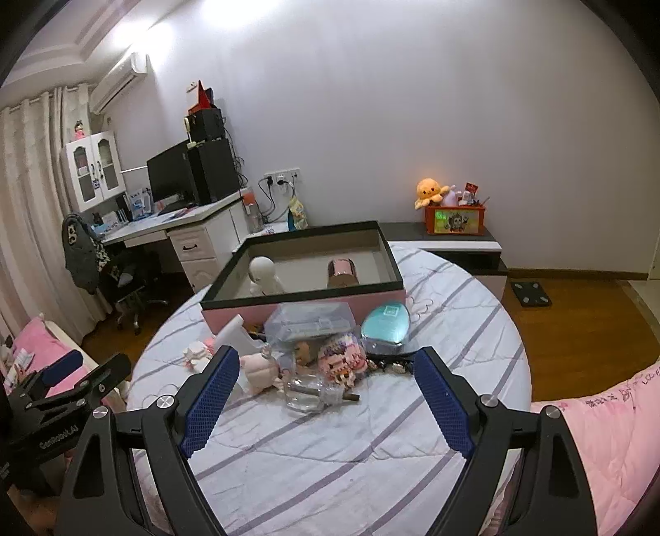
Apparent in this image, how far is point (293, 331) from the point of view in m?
0.25

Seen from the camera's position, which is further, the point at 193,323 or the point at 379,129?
the point at 379,129

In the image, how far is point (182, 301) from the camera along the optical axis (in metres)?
1.88

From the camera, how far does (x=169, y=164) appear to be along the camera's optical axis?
142.6 cm

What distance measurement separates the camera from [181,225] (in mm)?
1226

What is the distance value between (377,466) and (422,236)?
4.149 ft

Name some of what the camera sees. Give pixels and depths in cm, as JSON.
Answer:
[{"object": "pink black-rimmed box", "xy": [305, 264], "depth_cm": 49.6}, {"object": "striped round bed", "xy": [371, 454], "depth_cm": 18.1}]

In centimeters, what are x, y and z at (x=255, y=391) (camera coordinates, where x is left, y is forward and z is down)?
(7.7, 25.9, 12.1)

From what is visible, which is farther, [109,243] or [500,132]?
[109,243]

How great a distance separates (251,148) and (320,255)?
1.31 metres

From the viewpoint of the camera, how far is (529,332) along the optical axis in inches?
40.64

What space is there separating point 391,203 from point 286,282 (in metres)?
1.19

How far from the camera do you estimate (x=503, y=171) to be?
1130 millimetres

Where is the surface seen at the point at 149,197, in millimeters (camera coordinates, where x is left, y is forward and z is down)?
(1571, 1783, -765)

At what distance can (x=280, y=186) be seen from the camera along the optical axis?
152.4 centimetres

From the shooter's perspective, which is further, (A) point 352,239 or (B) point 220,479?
(A) point 352,239

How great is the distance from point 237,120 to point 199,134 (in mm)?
309

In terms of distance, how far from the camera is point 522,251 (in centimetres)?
133.5
